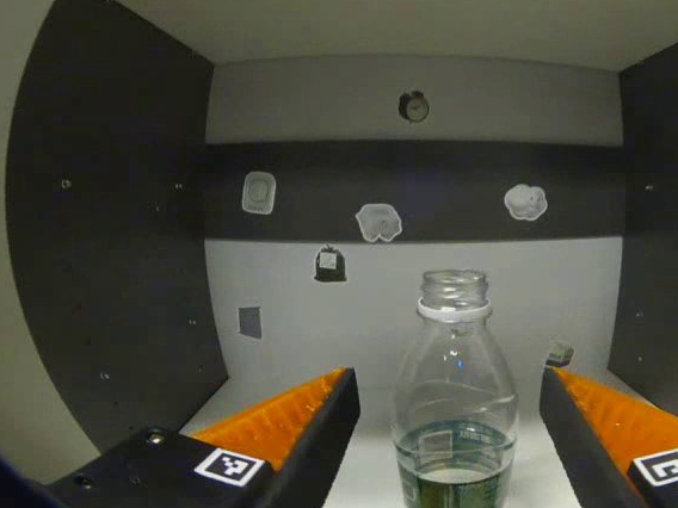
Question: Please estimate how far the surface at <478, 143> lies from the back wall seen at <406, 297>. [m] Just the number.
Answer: 0.186

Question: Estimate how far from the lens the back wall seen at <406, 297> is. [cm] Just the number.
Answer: 36.9

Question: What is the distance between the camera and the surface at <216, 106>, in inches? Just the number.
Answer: 14.9

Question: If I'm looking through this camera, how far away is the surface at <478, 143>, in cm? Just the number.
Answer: 33.5

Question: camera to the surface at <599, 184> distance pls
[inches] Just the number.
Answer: 12.4

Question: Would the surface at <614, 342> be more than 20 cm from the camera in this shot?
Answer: Yes

